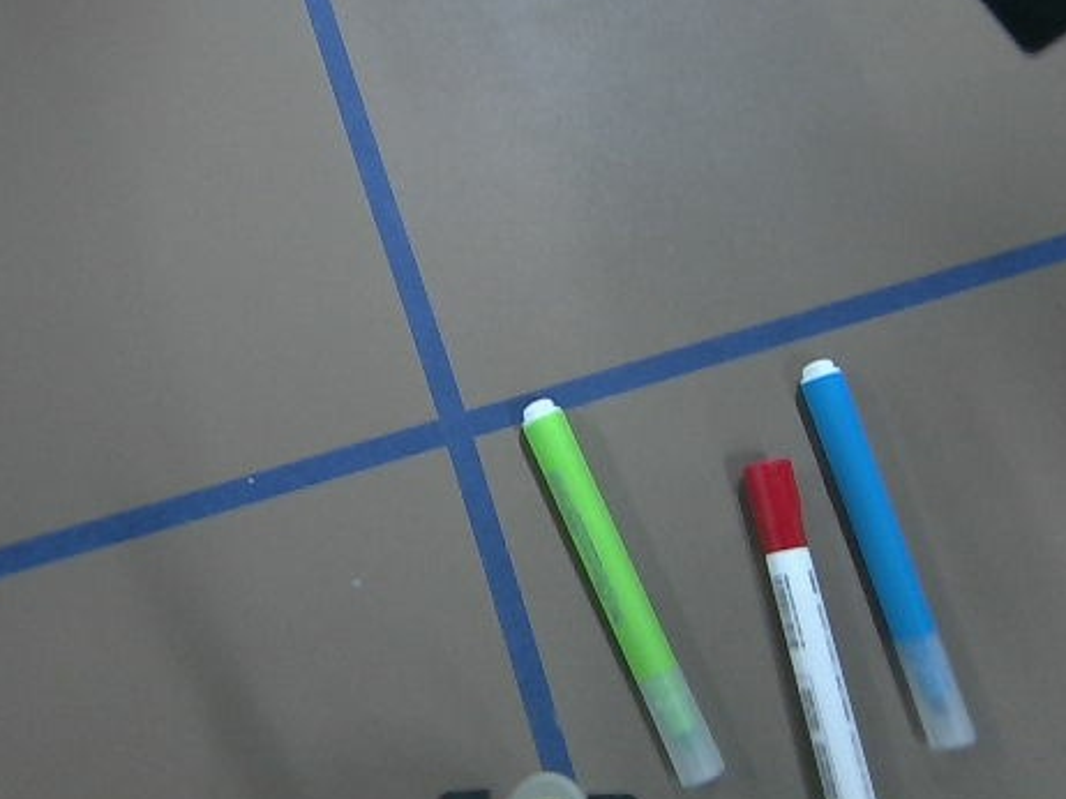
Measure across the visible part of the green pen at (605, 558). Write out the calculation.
Physical span ≈ 13.4 cm
Opposite edges: (535, 403), (706, 782)
Apparent span = √((706 - 535)² + (782 - 403)²) = 416 px
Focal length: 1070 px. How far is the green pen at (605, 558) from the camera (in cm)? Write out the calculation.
Depth = focal length × physical span / apparent span = 1070 × 13.4 / 416 = 34.5 cm
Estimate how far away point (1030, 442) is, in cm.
39.6
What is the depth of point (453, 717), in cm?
35.8
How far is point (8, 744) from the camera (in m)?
0.350
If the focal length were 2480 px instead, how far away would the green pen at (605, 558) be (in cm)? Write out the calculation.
Depth = focal length × physical span / apparent span = 2480 × 13.4 / 416 = 79.9 cm
